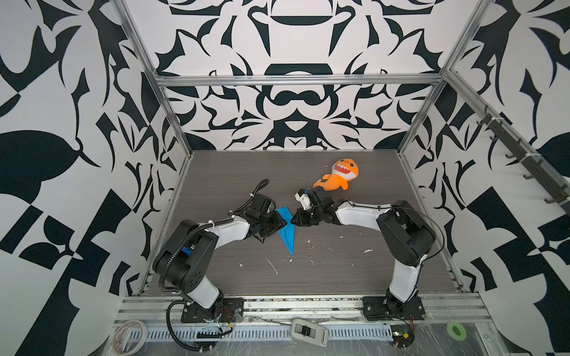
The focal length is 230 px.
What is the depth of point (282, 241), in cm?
91.0
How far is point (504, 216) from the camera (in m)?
0.678
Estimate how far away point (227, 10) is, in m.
0.775
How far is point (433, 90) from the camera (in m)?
0.995
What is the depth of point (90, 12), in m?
0.656
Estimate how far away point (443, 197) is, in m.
0.964
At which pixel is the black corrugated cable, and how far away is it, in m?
(172, 334), 0.688 m
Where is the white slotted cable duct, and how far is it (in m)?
(174, 334), 0.691 m
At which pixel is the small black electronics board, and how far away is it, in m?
(403, 336), 0.717 m
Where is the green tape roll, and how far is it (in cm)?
(450, 324), 72.6 cm
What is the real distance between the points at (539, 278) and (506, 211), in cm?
18.5
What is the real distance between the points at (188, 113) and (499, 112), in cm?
122.1
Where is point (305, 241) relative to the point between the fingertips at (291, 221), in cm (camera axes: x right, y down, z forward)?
5.4, 7.5, -2.2
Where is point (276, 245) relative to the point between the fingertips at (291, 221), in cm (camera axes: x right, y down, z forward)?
-6.2, 9.0, -2.9
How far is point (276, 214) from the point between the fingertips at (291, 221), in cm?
12.2
